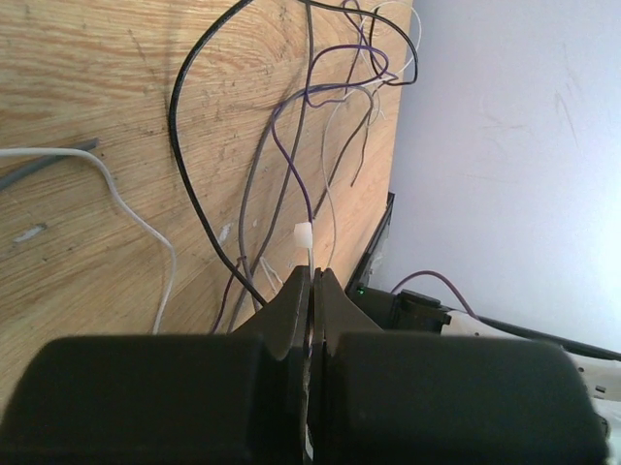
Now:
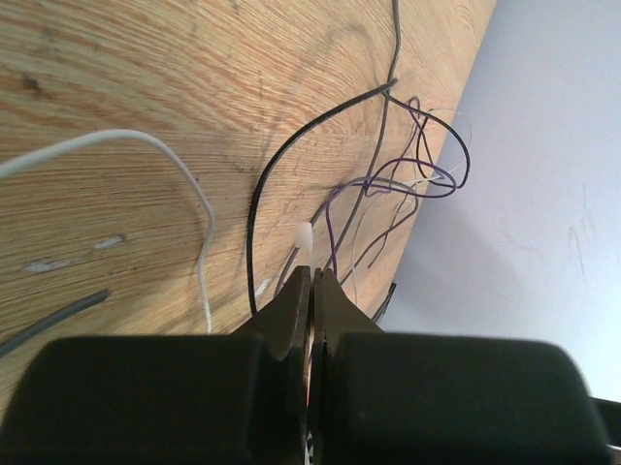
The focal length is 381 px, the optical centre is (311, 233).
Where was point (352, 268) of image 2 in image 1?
[327, 189]
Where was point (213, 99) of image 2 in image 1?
[86, 74]
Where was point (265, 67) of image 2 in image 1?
[134, 24]
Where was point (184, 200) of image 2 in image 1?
[97, 176]
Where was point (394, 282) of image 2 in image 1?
[391, 192]
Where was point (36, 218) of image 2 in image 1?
out of view
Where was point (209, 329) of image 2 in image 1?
[177, 283]
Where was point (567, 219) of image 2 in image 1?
[551, 86]
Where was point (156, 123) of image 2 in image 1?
[30, 115]
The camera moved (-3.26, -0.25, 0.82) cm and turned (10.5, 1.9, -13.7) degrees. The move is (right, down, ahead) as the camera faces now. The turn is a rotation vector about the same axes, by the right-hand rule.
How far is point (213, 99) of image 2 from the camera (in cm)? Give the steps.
Match in image 1: (86, 74)
Lens distortion: small
Without the rotation = (86, 74) rotated by (-10.5, -1.9, 13.7) degrees = (119, 102)
Parallax in x = 119 - 213 = -94 px
Pixels from centre = 119 - 311 = -192 px
Depth = (focal length * move right - pixels from centre * move ahead) / parallax = (381 * (-3.26) - (-192) * 0.82) / (-94) = (-1242.06 - (-157.44)) / (-94) = -1084.62 / (-94) = 11.5 cm
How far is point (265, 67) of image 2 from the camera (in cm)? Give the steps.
Match in image 1: (134, 24)
Lens distortion: small
Without the rotation = (134, 24) rotated by (-10.5, -1.9, 13.7) degrees = (178, 71)
Parallax in x = 178 - 265 = -87 px
Pixels from centre = 178 - 311 = -133 px
Depth = (focal length * move right - pixels from centre * move ahead) / parallax = (381 * (-3.26) - (-133) * 0.82) / (-87) = (-1242.06 - (-109.06)) / (-87) = -1133 / (-87) = 13.0 cm
